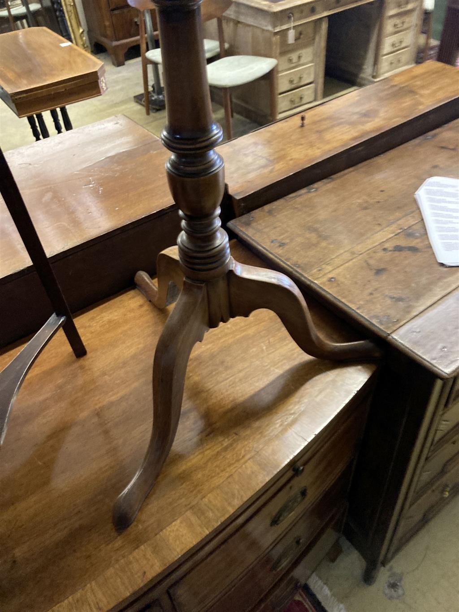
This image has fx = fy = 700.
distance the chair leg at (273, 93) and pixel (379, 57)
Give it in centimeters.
94.5 cm
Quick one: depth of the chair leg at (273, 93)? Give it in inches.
162.5 in
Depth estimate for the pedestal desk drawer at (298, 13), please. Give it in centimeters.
399.6 cm
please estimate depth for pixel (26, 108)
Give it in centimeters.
313.9 cm
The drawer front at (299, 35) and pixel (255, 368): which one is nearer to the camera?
pixel (255, 368)
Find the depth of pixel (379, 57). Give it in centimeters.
460.2 cm
